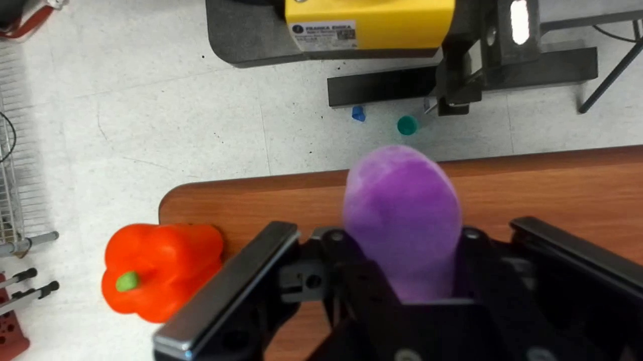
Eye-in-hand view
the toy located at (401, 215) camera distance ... 134 millimeters
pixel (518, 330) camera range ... 76 millimeters
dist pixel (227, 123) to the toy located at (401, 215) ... 922 millimeters
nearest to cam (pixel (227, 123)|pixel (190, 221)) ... Pixel (190, 221)
